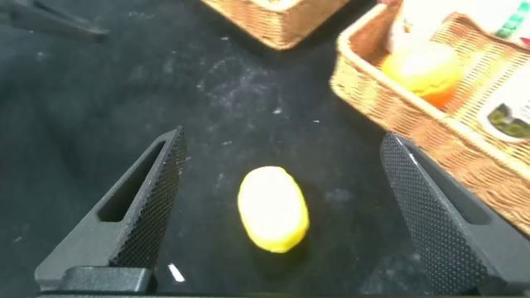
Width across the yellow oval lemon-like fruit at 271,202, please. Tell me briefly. Width-wise, the yellow oval lemon-like fruit at 271,202 comes in at 60 millimetres.
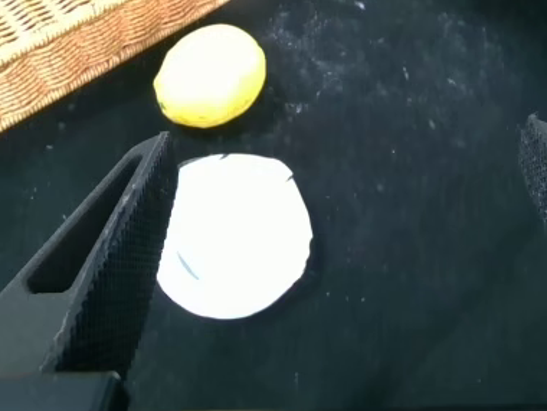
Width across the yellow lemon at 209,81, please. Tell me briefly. Width-wise, the yellow lemon at 209,81 comes in at 80 millimetres.
